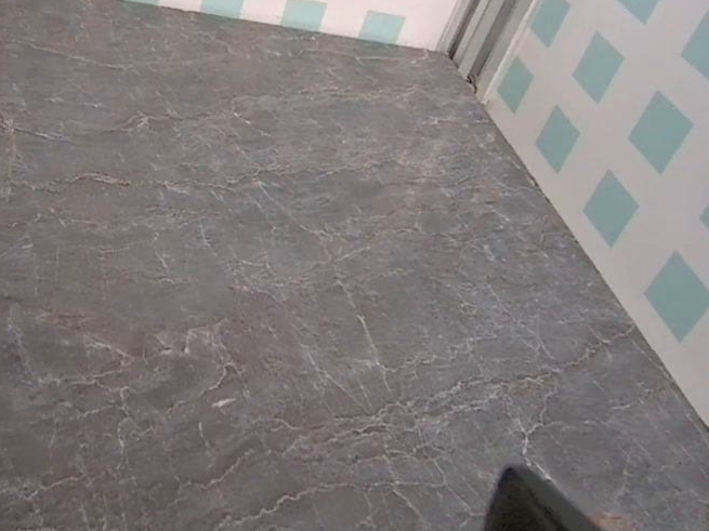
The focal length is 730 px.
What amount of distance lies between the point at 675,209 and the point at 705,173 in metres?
0.02

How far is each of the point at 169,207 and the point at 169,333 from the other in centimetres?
6.7

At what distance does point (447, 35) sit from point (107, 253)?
352mm

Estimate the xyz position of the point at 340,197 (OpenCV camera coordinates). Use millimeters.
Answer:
(-9, -32, 370)

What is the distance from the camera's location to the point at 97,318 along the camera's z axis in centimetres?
26.1

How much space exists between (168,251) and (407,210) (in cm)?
13.2

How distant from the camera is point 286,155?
37.5 cm

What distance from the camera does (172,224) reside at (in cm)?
30.9

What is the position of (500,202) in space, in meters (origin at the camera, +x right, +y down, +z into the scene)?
(0.070, -0.033, 0.417)

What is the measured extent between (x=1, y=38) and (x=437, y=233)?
24.5cm

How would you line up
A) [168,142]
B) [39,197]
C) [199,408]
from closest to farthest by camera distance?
1. [199,408]
2. [39,197]
3. [168,142]

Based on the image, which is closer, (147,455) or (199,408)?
(147,455)

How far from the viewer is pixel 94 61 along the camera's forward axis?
370 mm

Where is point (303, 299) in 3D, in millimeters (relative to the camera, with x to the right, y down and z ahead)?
(-23, 12, 312)

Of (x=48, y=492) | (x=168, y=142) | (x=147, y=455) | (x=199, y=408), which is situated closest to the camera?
(x=48, y=492)

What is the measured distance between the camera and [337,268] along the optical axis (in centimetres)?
33.2

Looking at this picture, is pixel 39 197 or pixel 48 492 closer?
pixel 48 492

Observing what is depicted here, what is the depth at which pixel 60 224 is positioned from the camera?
0.28 meters

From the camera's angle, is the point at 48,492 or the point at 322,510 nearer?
the point at 48,492

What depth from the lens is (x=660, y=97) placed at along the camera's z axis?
17.38 inches

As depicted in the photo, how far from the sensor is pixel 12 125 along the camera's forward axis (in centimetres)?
31.0

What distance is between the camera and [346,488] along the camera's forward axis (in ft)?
0.86

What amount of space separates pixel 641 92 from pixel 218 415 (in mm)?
309
